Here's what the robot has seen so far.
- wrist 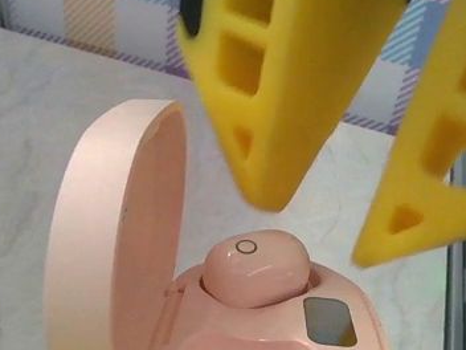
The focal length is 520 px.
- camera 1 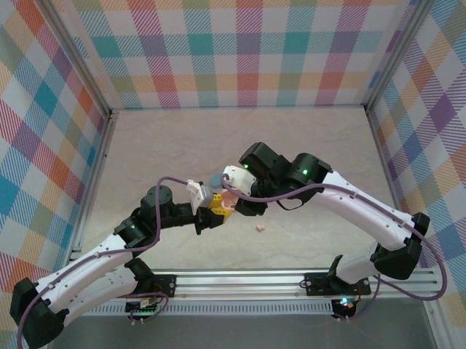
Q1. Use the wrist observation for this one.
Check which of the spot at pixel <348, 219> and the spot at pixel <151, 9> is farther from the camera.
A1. spot at pixel <151, 9>

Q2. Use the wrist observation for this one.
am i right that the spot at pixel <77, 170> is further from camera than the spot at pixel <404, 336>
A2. no

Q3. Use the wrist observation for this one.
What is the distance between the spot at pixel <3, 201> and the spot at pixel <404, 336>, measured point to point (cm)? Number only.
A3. 37.8

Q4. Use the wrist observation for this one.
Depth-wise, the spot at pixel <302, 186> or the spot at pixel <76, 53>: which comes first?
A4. spot at pixel <302, 186>

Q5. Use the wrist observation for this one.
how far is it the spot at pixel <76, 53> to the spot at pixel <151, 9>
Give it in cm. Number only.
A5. 12.7

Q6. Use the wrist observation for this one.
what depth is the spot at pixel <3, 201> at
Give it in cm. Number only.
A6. 49.6

